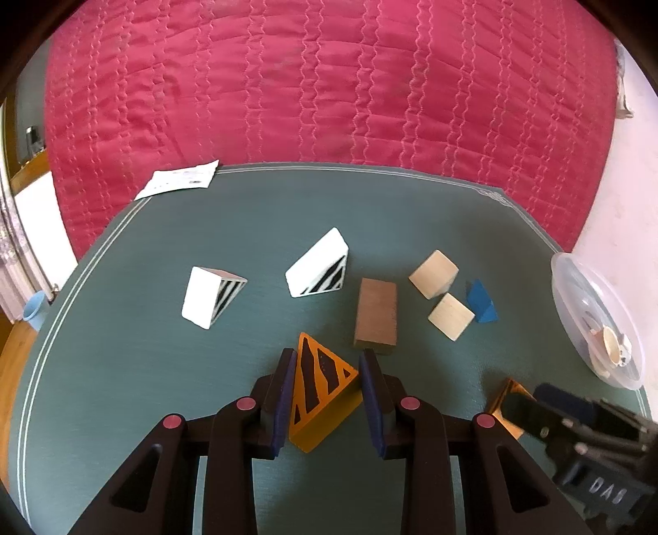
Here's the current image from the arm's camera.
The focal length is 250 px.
From the red quilted bedspread @ column 329, row 81 to the brown block @ column 376, row 315 it is 0.421m.
Looking at the blue wedge @ column 481, row 300 and the green table @ column 123, row 370, the one further back is the blue wedge.
Along the camera's viewing axis, the white paper slip @ column 179, row 181 is 0.357m out.
